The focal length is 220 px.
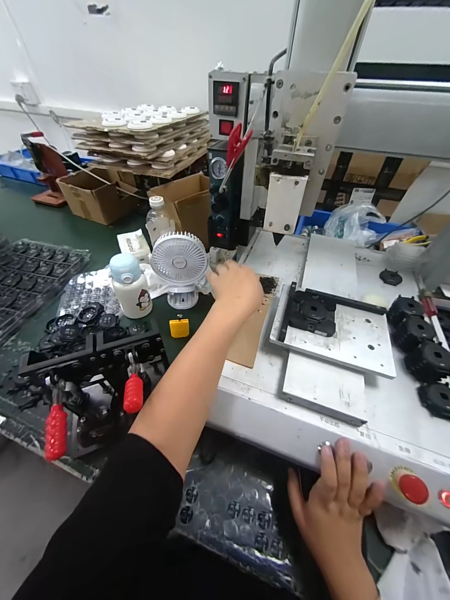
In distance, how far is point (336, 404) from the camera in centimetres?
32.8

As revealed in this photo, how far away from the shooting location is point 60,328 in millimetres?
574

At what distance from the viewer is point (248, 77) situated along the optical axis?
39.9 centimetres

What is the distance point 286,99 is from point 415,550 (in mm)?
735

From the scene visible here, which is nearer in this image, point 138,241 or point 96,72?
point 138,241

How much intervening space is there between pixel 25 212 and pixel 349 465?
1950 millimetres

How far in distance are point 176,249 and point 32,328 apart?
444mm

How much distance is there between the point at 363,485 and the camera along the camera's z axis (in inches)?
11.60

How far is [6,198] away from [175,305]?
4.794 ft

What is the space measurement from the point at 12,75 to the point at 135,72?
0.623 m

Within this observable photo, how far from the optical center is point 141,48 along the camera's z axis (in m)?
1.139

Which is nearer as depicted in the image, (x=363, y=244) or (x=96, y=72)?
(x=363, y=244)

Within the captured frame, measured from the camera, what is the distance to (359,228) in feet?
2.695

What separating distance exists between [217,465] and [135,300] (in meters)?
0.411

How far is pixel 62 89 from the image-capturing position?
116.6cm

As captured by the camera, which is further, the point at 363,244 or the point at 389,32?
the point at 363,244

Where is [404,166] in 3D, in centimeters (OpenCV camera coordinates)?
(61.3, -45.5, 74.9)

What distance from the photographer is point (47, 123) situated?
4.069ft

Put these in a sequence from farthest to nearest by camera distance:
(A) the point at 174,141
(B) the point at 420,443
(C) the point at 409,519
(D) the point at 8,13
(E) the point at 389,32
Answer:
(D) the point at 8,13
(A) the point at 174,141
(E) the point at 389,32
(C) the point at 409,519
(B) the point at 420,443

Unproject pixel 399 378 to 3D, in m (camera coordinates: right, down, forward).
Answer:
(0.301, 0.135, 0.379)

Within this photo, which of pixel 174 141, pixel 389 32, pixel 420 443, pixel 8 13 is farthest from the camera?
pixel 8 13

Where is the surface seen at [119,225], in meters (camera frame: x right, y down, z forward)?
(-0.484, -0.340, 1.004)

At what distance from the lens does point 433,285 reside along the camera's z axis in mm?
536
